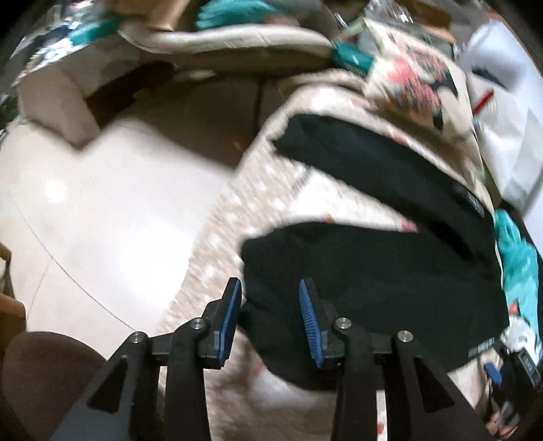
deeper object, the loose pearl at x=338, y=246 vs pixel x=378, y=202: no loose pearl in view
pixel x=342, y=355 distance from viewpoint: 6 centimeters
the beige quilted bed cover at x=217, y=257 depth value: 18 centimeters
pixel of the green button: not in this picture
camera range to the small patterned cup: no small patterned cup in this image
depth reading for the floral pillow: 28 centimeters
